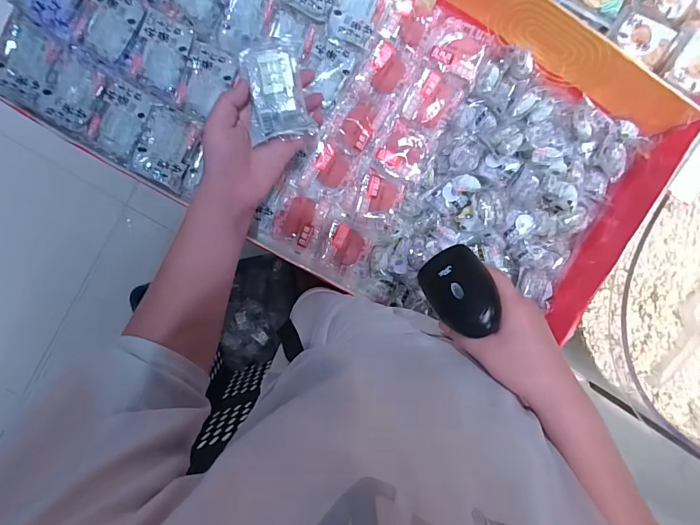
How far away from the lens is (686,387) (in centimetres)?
71.9

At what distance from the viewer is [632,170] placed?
0.588m

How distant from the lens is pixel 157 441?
1.052 feet

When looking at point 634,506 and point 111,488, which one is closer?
point 111,488

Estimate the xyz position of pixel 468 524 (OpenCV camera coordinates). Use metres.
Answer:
(0.064, 0.142, 0.215)

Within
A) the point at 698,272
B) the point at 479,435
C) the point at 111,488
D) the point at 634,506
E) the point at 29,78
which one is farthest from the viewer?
the point at 698,272

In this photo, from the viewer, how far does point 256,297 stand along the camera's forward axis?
4.471 ft

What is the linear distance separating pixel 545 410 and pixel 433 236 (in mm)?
306

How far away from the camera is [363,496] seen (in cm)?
20.3

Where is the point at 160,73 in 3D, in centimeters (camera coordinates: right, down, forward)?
(-24.9, -24.9, 52.0)

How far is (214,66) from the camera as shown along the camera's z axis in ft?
1.714

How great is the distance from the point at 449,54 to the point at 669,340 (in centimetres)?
61.8

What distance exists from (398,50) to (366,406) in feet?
1.605

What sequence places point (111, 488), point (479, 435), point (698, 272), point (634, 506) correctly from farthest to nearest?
point (698, 272) > point (634, 506) > point (479, 435) > point (111, 488)

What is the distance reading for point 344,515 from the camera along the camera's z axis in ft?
0.626

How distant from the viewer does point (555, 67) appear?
0.560 m

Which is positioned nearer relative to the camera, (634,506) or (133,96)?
(634,506)

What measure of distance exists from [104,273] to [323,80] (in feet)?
4.419

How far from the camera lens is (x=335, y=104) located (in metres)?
0.569

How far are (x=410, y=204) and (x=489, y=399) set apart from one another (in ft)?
1.100

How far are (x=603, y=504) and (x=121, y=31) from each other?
2.403 feet

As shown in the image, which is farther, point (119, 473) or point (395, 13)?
point (395, 13)

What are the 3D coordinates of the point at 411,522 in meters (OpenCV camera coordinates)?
(0.031, 0.131, 0.199)
